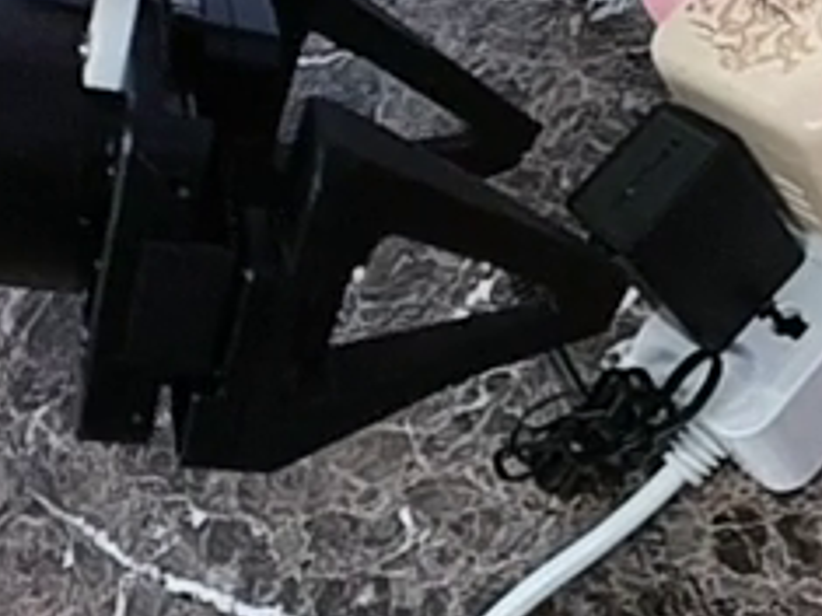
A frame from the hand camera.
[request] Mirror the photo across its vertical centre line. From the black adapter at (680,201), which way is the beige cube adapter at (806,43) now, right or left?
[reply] Left.
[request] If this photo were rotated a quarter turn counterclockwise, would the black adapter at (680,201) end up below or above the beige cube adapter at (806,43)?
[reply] Below.
